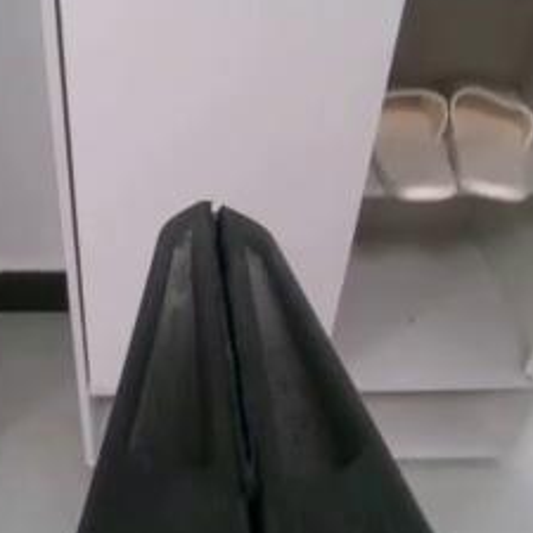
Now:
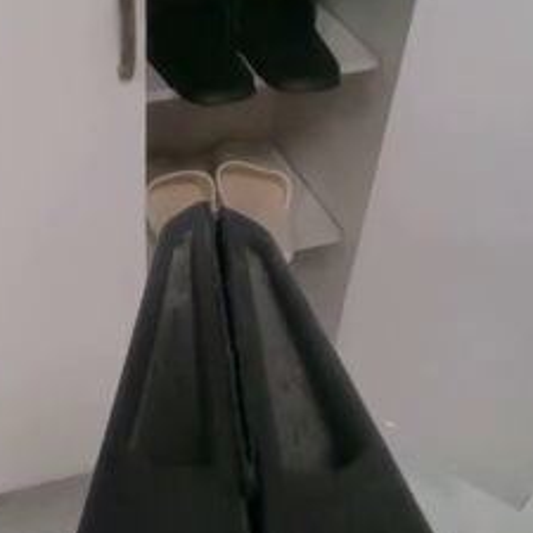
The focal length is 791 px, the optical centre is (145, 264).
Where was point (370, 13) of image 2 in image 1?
out of view
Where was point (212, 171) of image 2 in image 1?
[447, 98]
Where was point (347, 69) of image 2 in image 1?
out of view
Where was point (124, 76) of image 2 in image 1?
out of view
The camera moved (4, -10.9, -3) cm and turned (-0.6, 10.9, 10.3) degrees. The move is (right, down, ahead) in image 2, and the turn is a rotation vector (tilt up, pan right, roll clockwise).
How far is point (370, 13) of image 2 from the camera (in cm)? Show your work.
Same point in image 1: out of view, so can't triangulate
Depth ≈ 66.9 cm
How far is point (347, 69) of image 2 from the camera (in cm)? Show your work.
Same point in image 1: out of view, so can't triangulate
Depth ≈ 67.5 cm
